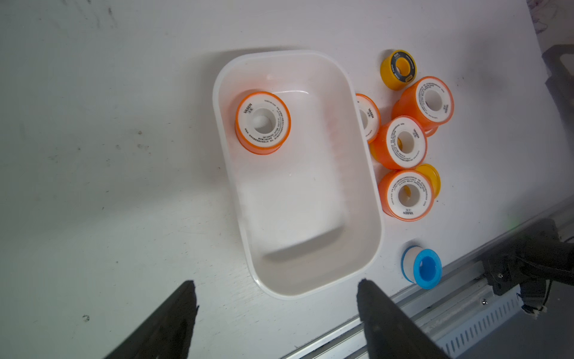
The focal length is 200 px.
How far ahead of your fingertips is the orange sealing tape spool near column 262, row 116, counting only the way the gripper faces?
20.9 cm

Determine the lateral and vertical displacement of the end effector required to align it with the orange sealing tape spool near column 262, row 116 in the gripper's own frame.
2.9 cm left / 3.5 cm up

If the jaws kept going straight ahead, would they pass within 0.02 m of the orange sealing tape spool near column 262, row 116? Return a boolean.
false

